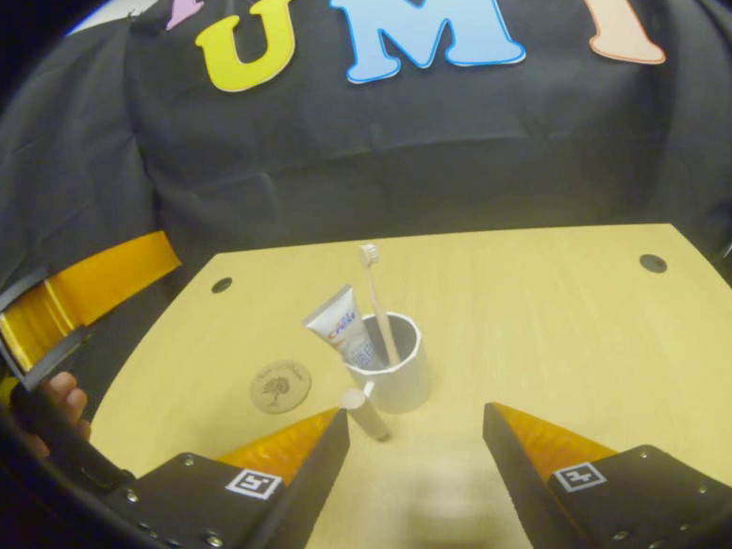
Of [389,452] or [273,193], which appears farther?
[273,193]

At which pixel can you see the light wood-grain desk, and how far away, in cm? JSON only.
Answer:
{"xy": [611, 347], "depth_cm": 25.9}

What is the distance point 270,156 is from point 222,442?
2.269 feet

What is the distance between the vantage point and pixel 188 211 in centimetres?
86.3

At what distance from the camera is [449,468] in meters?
0.222

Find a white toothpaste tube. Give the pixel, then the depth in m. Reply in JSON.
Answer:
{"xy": [340, 324], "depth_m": 0.232}

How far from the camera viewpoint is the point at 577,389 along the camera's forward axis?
24.0cm

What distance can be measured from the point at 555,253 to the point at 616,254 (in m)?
0.117

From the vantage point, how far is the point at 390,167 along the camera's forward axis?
2.021ft

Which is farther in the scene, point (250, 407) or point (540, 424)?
point (250, 407)

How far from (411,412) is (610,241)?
1.567ft

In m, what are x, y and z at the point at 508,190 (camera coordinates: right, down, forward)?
(0.290, -0.200, 0.554)

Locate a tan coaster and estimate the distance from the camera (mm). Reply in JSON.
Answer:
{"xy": [280, 386], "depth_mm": 359}

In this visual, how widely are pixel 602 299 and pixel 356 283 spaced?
39.1cm

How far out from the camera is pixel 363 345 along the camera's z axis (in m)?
0.250

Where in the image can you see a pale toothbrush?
[376,300]

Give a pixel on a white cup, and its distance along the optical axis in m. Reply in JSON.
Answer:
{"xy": [396, 374], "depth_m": 0.243}

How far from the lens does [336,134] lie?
60.8 centimetres

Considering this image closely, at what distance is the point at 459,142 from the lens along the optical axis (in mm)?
534

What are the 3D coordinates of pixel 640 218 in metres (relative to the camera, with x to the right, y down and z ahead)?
(0.602, -0.145, 0.456)

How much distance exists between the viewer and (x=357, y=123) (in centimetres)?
57.7

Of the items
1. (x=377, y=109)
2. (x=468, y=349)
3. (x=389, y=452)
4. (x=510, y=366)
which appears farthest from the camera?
(x=377, y=109)
